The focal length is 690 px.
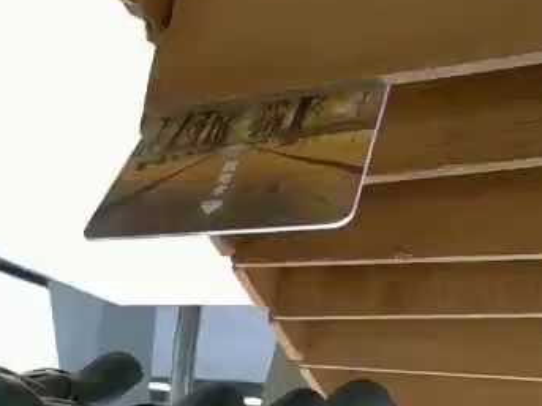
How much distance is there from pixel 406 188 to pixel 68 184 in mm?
285

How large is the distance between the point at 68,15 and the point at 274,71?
123 mm

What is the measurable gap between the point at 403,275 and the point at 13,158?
0.858 ft

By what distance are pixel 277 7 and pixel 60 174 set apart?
27.7cm

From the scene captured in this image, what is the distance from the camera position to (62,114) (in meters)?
0.316

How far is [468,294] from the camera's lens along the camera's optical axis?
0.182 metres

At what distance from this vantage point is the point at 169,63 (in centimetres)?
15.8

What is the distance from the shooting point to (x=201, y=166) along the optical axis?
0.134m

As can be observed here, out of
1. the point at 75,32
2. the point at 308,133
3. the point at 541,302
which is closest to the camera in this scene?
the point at 308,133

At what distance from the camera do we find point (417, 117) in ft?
0.505

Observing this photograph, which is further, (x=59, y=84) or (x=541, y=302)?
(x=59, y=84)

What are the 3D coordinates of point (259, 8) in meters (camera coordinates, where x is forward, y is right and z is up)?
(0.152, -0.003, 0.042)

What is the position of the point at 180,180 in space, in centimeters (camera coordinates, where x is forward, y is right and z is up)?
(13.2, -1.8, 0.4)

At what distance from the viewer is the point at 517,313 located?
0.576 ft

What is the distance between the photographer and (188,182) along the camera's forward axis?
13.1 cm

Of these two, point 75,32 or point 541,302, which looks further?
point 75,32

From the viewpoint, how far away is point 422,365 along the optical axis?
7.98 inches

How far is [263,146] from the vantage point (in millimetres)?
132

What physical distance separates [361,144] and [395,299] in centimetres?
8.0

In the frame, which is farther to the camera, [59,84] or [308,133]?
[59,84]

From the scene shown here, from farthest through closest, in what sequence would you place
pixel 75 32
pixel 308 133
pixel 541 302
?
pixel 75 32 > pixel 541 302 > pixel 308 133

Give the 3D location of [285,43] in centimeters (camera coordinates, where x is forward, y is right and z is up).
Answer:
(14.5, 0.3, 3.3)
